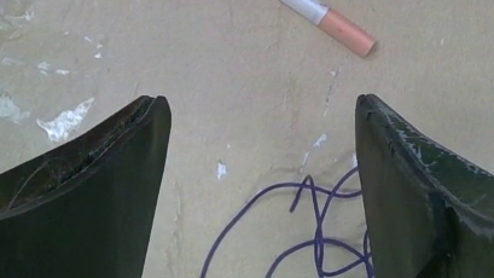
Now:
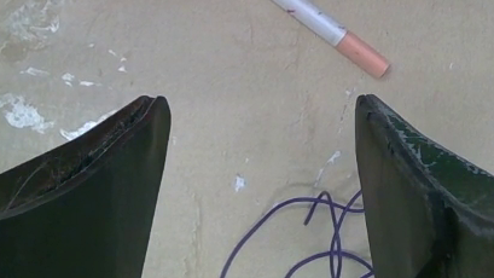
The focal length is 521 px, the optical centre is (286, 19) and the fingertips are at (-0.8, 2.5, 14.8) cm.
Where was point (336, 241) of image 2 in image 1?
[321, 227]
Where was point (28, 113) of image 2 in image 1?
[4, 103]
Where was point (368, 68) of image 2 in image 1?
[354, 46]
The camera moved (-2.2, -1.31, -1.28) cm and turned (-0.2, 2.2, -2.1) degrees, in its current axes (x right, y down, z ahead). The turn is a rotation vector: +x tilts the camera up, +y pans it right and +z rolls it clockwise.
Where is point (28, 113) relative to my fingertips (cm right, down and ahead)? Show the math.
In image 1: (4, 103)
Lens distortion: small
Corrected for the turn = (4, 103) rotated by (0.2, -2.2, 2.1) degrees = (-25, 92)
Shift in x = -25 - 28 = -53 px
Pixels from centre = -25 - 286 = -311 px
Depth = (focal length * move right - pixels from centre * move ahead) / shift = (521 * (-2.2) - (-311) * (-1.28)) / (-53) = (-1146.2 - 398.08) / (-53) = -1544.28 / (-53) = 29.1 cm
Right of the camera = (x - centre x) * depth / focal length = (28 - 286) * 29.1 / 521 = -14.4 cm
Down from the camera = (y - centre y) * depth / focal length = (113 - 19) * 29.1 / 521 = 5.3 cm
From the fingertips = (right, down, depth) - fingertips = (-14.4, 5.3, 29.1) - (-0.8, 2.5, 14.8) = (-13.6, 2.8, 14.3) cm
Would closing now pinch that exact spot? no
